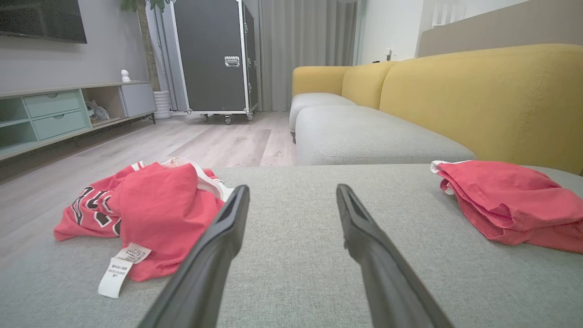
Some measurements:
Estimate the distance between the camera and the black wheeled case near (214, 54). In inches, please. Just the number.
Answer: 93.5
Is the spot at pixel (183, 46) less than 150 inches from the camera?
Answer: yep
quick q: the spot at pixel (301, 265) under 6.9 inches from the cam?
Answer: nope
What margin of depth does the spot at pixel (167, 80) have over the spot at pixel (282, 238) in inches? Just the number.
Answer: 122.0
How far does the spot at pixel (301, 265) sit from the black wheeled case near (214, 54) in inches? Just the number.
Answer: 105.9
